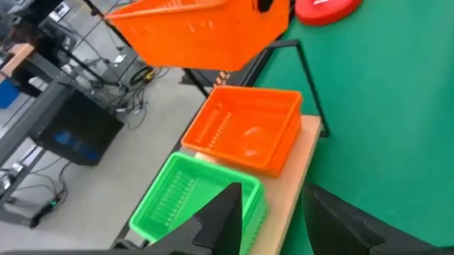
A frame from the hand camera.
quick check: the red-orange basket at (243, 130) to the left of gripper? Yep.
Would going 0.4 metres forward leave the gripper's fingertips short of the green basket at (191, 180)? Nope.
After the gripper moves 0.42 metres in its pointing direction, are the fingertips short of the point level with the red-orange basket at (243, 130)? Nope.
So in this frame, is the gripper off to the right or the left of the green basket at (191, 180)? Right.
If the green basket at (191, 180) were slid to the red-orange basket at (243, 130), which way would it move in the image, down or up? Up.
